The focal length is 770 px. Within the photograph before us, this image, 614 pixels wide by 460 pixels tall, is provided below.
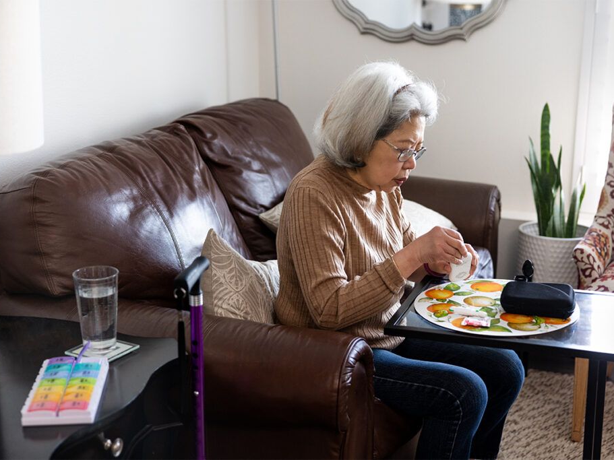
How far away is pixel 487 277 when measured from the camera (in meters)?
2.61

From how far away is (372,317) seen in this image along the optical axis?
1820 mm

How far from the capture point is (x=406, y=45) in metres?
3.22

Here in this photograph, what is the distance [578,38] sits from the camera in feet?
9.75

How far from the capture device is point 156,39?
2610 millimetres

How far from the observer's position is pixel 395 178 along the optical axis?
1818 millimetres

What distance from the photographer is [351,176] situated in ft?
6.04

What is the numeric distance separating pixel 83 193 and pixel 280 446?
28.2 inches

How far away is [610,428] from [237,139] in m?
1.49

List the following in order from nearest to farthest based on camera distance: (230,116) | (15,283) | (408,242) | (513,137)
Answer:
(15,283), (408,242), (230,116), (513,137)

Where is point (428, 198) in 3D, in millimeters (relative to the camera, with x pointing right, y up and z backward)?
(457, 119, -2867)

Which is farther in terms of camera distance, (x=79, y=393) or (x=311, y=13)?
(x=311, y=13)

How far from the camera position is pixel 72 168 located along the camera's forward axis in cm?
181

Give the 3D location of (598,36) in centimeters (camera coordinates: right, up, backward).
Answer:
(113, 75, -295)

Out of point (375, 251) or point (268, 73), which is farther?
point (268, 73)

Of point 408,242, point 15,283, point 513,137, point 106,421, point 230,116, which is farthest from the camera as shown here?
point 513,137

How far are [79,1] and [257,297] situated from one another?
3.43ft

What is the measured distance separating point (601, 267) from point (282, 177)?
109 centimetres

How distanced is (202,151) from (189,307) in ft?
3.67

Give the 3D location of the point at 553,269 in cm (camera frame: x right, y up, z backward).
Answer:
(93, -15, -289)

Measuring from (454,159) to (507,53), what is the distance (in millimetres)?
484

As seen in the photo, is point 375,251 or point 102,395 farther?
point 375,251

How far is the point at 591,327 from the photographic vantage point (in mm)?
1567
